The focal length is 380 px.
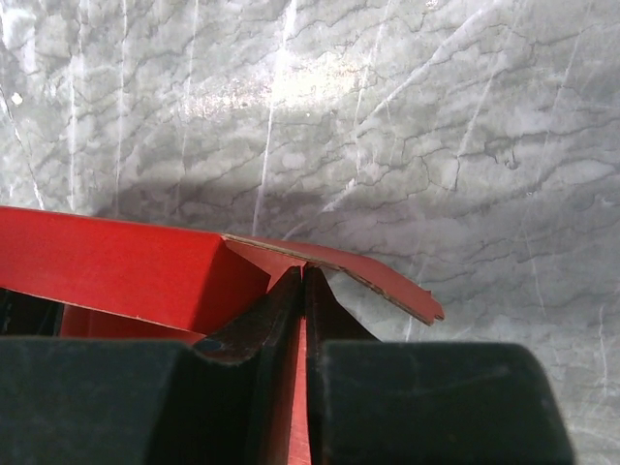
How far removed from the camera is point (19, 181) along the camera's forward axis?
0.21 metres

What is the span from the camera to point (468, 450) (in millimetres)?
28

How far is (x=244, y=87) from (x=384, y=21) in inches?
2.32

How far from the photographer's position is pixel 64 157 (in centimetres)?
19.3

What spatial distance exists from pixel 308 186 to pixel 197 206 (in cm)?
5.6

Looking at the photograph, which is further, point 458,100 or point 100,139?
point 100,139

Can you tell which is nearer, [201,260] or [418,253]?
[201,260]

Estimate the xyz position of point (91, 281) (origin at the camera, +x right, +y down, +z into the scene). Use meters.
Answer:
(-0.061, 0.014, 0.102)

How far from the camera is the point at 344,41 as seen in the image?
13.7 cm

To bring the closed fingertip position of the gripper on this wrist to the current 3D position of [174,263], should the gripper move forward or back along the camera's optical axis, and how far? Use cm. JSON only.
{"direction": "back", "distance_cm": 5.0}

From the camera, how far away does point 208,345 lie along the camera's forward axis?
7.5 cm

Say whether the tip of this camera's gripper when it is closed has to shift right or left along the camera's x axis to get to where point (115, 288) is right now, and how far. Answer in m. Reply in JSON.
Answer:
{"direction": "left", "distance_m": 0.048}

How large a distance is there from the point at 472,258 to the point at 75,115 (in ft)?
0.63

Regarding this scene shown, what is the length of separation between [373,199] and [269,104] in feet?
0.18

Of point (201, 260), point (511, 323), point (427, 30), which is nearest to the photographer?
point (201, 260)

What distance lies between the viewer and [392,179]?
5.78 inches

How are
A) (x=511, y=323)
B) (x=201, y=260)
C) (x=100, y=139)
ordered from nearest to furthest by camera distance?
1. (x=201, y=260)
2. (x=511, y=323)
3. (x=100, y=139)

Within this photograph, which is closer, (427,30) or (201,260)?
(201,260)

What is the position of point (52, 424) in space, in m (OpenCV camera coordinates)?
(-0.021, 0.015, 0.029)

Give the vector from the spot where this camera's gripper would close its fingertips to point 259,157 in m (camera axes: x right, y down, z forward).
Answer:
(-0.019, -0.049, 0.012)

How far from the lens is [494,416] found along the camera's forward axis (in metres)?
0.03

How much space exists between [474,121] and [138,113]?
143mm

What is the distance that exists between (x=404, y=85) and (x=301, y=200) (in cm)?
6.0

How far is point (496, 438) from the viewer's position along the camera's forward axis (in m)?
0.03

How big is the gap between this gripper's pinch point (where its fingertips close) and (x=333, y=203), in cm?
3.3

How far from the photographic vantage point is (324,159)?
0.15 metres

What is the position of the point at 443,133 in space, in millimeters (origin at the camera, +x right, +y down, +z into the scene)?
(45, -35, 136)
